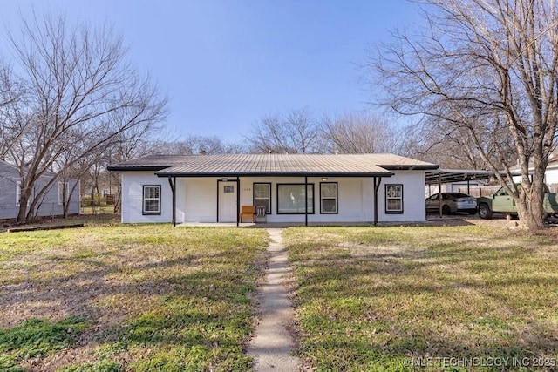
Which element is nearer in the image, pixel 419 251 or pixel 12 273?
pixel 12 273

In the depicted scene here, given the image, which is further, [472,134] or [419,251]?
[472,134]

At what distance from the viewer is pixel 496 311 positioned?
3586 millimetres

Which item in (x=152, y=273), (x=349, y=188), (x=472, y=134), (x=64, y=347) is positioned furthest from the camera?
(x=349, y=188)

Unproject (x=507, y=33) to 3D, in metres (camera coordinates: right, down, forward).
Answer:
(6.43, -4.28, 8.30)

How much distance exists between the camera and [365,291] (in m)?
4.27

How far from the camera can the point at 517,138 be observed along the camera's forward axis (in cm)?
915

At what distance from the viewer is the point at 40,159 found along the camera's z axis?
15.3 meters

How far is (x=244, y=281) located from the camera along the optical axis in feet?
15.9

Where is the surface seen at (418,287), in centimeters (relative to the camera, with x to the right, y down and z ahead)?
(211, 152, 445)

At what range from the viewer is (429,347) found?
111 inches

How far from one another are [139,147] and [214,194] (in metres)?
15.3

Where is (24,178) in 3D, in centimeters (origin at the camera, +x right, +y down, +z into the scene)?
(-1398, -43, 1627)

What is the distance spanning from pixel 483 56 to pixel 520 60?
1.31m

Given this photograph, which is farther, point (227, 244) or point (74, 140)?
point (74, 140)

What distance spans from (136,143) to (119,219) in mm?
10545

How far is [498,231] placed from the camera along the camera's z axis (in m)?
9.80

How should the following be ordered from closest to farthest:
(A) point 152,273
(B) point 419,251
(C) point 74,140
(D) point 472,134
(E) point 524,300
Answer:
(E) point 524,300 < (A) point 152,273 < (B) point 419,251 < (D) point 472,134 < (C) point 74,140

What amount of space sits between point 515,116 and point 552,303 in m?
7.54

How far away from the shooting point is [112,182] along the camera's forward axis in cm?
3362

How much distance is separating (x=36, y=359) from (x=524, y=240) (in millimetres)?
10518

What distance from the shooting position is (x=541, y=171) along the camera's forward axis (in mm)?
9180

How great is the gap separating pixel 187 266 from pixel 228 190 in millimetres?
7862
